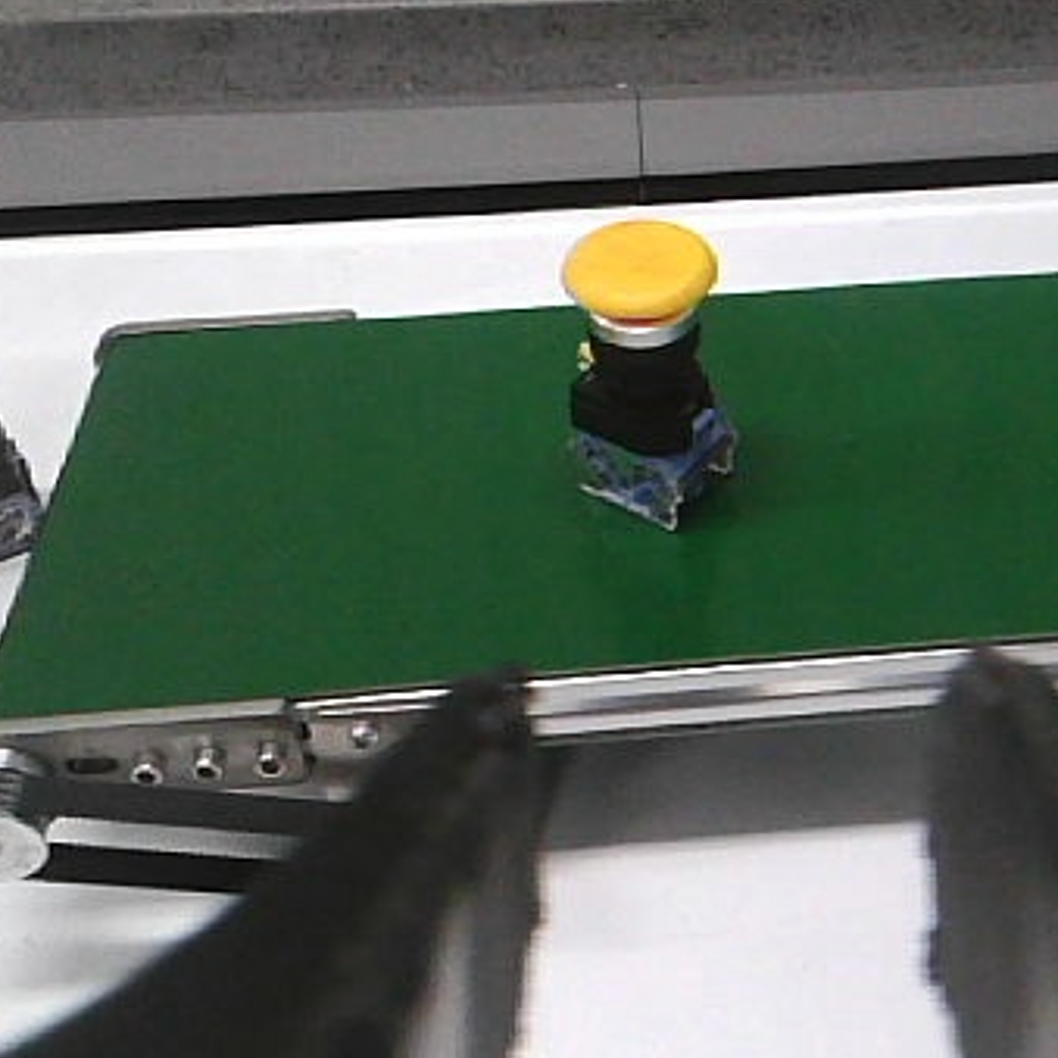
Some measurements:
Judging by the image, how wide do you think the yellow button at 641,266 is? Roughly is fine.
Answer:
4 centimeters
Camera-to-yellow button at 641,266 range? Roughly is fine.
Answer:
37 centimeters
